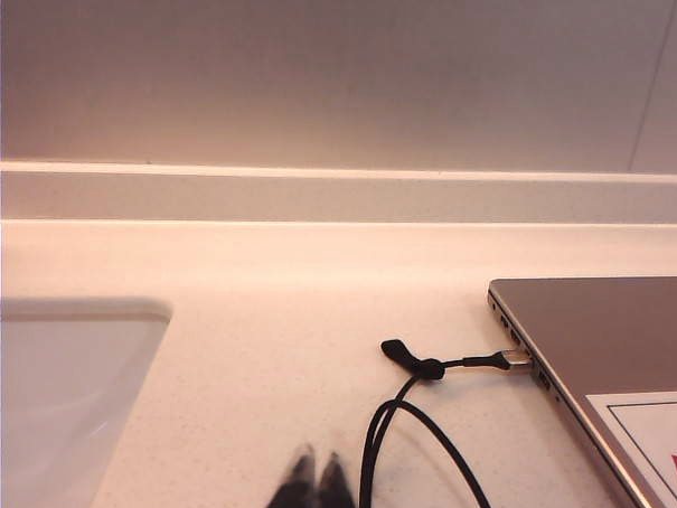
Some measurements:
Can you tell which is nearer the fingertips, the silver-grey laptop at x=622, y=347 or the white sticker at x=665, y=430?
the white sticker
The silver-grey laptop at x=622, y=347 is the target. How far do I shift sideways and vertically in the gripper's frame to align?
right by 16.0 cm, down by 11.0 cm
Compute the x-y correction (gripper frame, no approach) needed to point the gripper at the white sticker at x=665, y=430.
right by 15.0 cm, down by 10.6 cm
